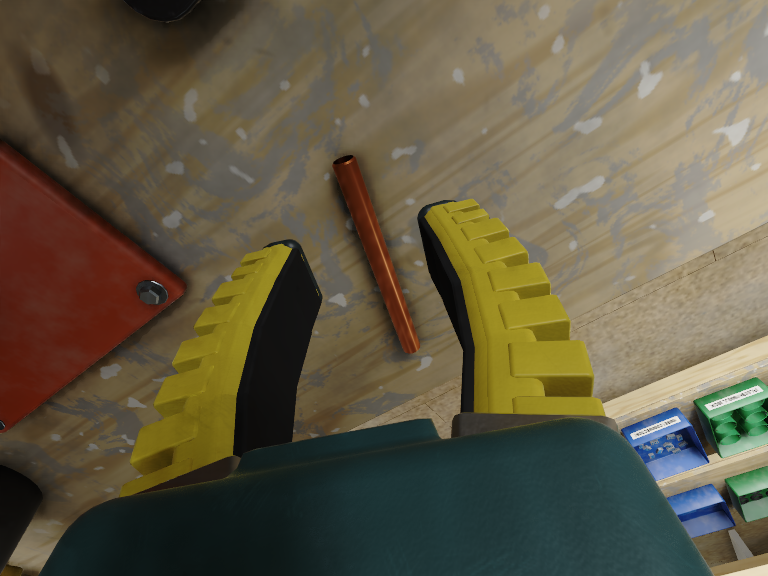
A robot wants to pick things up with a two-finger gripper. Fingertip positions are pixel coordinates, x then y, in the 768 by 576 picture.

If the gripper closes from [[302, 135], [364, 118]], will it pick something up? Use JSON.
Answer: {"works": false, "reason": "misses"}

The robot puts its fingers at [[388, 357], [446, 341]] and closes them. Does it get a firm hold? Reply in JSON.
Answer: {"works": false, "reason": "slips"}

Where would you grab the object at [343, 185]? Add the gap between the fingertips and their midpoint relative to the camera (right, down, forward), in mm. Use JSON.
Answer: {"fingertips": [[358, 272], [408, 258]], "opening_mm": 37, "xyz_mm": [0, -16, 273]}

